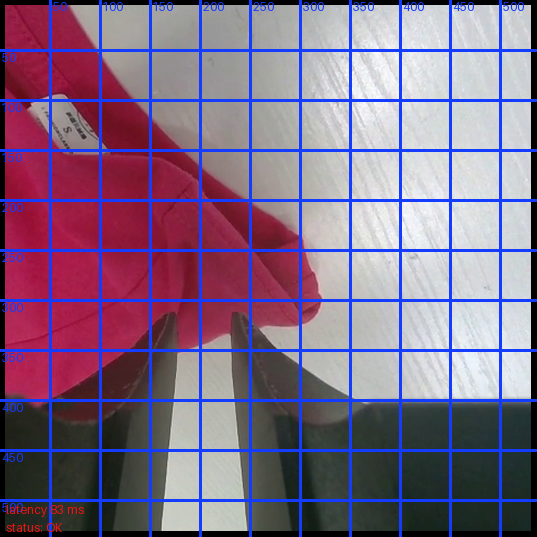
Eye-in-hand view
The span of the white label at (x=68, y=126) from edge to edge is 0.013 m.
